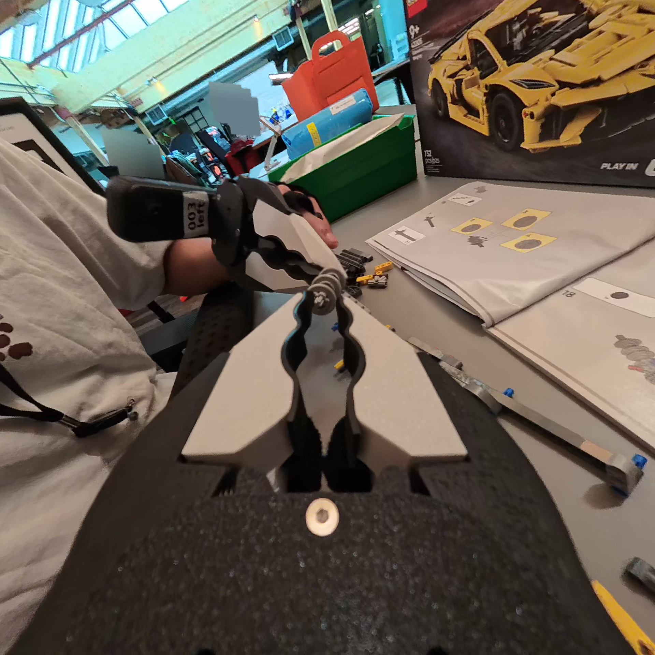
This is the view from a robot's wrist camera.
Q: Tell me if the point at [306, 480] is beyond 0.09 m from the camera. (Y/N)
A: Y
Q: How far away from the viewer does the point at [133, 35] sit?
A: approximately 4.674 m
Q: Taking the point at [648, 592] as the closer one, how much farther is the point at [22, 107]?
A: approximately 0.469 m
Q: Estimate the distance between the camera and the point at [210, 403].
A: approximately 0.076 m
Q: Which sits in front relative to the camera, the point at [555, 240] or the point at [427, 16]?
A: the point at [555, 240]
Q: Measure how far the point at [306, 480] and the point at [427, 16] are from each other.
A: approximately 0.571 m
